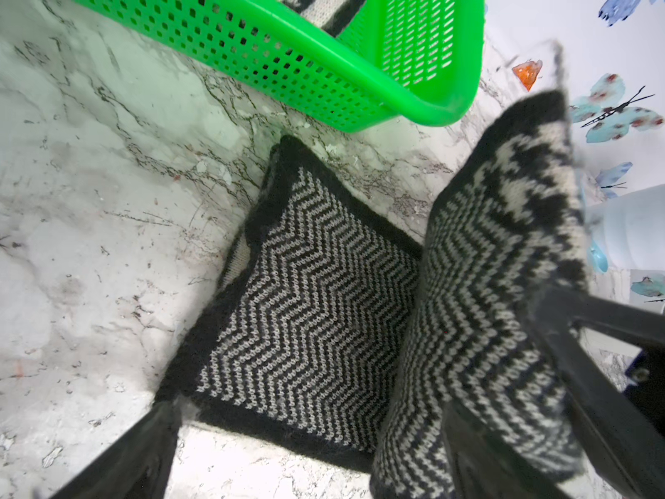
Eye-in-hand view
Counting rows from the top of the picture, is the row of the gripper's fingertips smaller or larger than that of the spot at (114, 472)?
smaller
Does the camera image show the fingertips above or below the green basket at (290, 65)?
below
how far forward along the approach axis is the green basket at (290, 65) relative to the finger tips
0.154 meters
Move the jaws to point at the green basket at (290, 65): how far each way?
left: 0.009 meters / up: 0.109 meters
